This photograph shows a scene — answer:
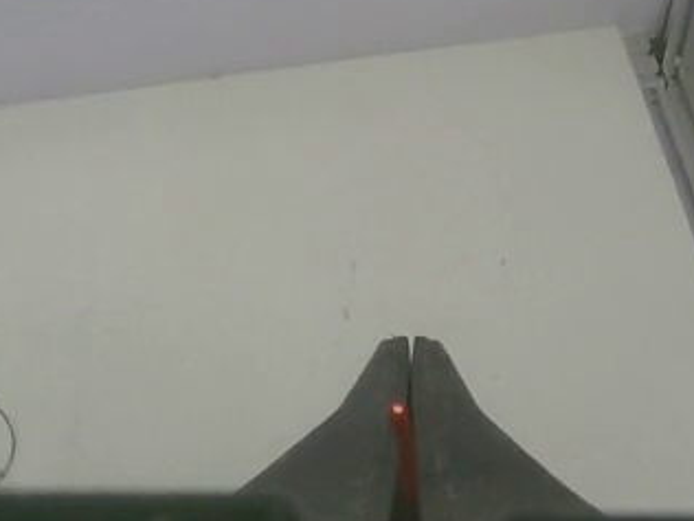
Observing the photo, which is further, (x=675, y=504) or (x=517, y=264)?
(x=517, y=264)

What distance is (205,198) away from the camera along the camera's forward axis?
77.8 cm

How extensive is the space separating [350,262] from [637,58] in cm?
36.8

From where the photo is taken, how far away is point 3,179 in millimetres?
822

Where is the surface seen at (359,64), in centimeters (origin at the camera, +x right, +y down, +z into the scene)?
(1.3, -19.3, 84.7)

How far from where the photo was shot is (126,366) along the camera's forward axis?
2.271 ft

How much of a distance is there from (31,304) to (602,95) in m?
0.540

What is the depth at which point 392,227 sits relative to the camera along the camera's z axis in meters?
0.733

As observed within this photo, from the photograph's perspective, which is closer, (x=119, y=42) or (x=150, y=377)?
(x=150, y=377)

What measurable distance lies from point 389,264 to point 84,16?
0.361m

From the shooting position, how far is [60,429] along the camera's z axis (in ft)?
2.191

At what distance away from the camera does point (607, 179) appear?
732 millimetres

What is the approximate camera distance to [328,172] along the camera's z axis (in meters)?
0.776

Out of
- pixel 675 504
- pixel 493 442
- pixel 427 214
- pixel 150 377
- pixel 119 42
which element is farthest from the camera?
pixel 119 42

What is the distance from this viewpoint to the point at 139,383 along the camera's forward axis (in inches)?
26.84

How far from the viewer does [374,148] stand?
0.785 metres

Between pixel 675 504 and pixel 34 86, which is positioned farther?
pixel 34 86

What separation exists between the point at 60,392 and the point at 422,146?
0.370 metres

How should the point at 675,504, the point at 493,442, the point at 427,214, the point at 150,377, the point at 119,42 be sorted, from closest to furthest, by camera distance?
the point at 493,442 < the point at 675,504 < the point at 150,377 < the point at 427,214 < the point at 119,42

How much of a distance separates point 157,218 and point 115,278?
0.067 meters

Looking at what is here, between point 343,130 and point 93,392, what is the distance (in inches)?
12.56

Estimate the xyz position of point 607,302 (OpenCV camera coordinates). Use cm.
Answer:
(20.6, 3.3, 66.6)

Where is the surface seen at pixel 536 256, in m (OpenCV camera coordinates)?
(0.157, -0.004, 0.698)
